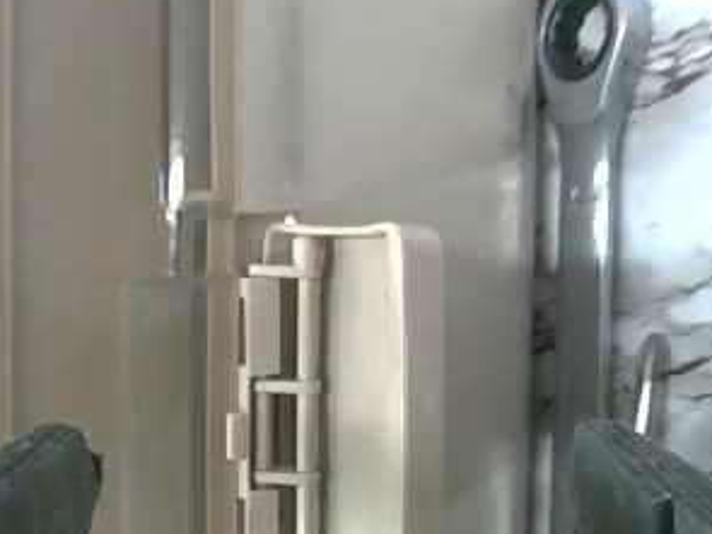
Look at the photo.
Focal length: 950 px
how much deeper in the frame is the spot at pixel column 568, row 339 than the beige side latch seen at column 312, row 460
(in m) 0.060 metres
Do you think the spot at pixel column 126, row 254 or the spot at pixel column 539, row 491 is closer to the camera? the spot at pixel column 126, row 254
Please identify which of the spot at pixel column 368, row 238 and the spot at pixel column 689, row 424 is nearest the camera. the spot at pixel column 368, row 238
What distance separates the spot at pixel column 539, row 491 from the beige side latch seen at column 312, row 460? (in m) 0.098 metres
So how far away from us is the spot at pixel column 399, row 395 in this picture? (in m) 0.182 metres
